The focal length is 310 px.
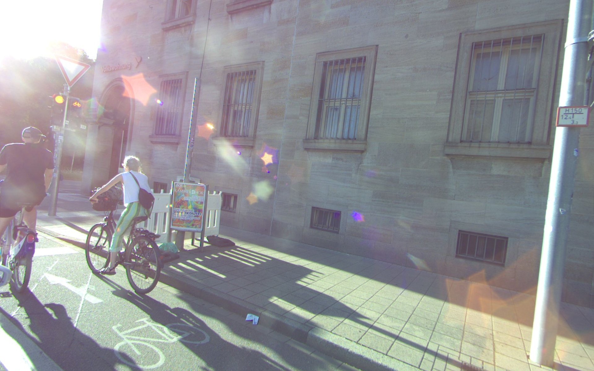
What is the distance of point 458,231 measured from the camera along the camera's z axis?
6049 mm

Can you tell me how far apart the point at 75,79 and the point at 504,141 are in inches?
419

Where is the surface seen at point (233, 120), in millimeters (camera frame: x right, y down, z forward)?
(-2006, -2175, 9453)

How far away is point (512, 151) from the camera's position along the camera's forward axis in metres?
5.59

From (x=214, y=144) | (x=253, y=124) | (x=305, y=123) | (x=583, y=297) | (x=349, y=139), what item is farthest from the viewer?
(x=214, y=144)

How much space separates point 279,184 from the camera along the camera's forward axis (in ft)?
27.3

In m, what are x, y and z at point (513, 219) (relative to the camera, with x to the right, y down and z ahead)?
(3.95, 0.46, 5.62)

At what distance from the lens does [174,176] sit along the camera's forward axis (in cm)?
1064

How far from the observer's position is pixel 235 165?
9.20 metres

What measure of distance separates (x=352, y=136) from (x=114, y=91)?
11.4 meters

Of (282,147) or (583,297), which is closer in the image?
(583,297)

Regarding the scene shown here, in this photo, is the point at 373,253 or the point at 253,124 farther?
the point at 253,124

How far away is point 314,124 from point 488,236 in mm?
4560

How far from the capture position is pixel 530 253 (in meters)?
5.46

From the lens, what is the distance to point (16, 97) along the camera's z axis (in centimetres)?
3182

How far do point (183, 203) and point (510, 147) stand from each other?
6129 mm

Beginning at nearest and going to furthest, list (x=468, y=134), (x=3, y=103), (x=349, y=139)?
(x=468, y=134) → (x=349, y=139) → (x=3, y=103)

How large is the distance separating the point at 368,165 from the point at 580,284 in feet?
13.8

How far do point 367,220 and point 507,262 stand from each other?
108 inches

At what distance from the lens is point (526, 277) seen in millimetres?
5428

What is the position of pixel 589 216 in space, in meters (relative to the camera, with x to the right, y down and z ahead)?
(4.80, 0.35, 5.02)

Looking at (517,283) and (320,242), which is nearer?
(517,283)

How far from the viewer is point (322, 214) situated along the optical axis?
7.89 m
